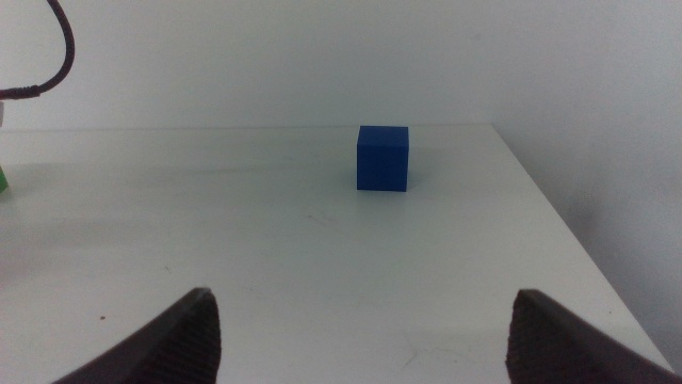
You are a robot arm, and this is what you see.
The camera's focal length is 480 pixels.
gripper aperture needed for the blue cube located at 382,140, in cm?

~4.9 cm.

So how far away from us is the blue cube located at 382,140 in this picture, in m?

~0.473 m.

